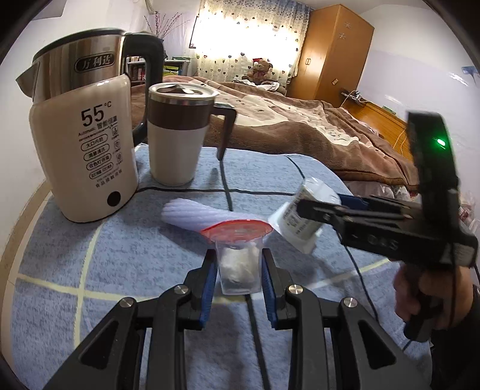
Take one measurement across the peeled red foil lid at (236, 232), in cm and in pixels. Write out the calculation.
True size ≈ 1.3 cm
Endpoints: (235, 220), (237, 241)
Size in pixels = √((237 - 235)² + (241 - 220)²) = 21 px
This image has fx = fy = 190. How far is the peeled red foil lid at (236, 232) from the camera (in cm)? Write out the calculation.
Depth = focal length × true size / size in pixels = 190 × 1.3 / 21 = 11.8 cm
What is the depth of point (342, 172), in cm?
56.5
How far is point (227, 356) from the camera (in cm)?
11.7
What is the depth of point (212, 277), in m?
0.098
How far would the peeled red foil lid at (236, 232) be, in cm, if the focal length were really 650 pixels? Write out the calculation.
Depth = focal length × true size / size in pixels = 650 × 1.3 / 21 = 40.2 cm
